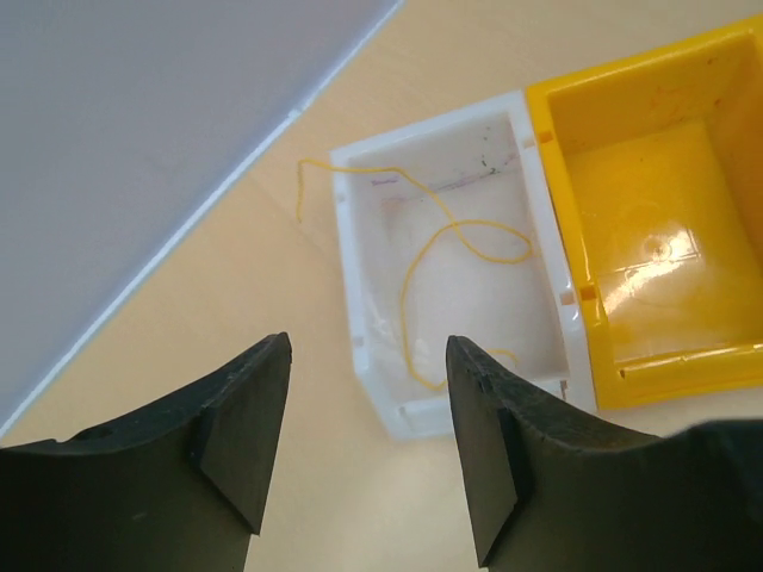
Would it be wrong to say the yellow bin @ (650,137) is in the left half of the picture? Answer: yes
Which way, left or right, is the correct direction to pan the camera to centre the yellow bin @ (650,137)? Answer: right
